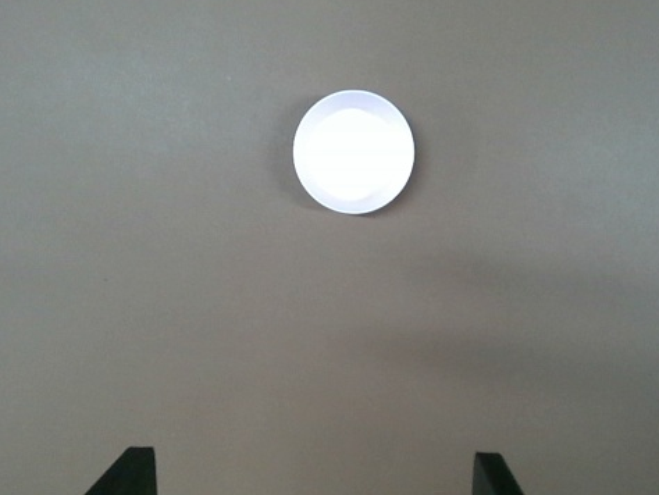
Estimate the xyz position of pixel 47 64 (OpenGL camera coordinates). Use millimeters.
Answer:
(-294, 190, -582)

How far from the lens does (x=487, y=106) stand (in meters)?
0.57

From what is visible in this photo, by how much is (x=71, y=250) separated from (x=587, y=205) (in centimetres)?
57.2

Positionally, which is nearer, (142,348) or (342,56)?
(342,56)

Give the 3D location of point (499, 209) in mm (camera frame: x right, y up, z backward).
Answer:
(187, 41, -587)

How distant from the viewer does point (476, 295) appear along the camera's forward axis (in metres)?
0.60

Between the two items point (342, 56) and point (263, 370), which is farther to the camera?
point (263, 370)

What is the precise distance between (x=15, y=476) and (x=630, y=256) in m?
0.77

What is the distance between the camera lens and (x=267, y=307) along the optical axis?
609 millimetres

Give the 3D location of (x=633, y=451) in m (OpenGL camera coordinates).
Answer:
(0.365, -0.245, -0.616)

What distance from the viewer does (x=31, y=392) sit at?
2.067 ft

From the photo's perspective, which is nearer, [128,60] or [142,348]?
[128,60]

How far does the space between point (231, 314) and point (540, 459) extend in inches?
15.93

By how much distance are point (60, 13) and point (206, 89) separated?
165mm

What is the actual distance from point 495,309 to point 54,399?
52.2cm

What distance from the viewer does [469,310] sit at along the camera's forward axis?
602 mm

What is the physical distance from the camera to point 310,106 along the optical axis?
1.904 feet

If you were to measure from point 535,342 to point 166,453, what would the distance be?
1.492ft

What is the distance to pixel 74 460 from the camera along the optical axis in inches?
25.18

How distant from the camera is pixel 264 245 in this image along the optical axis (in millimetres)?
600

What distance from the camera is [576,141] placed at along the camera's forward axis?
0.57 meters
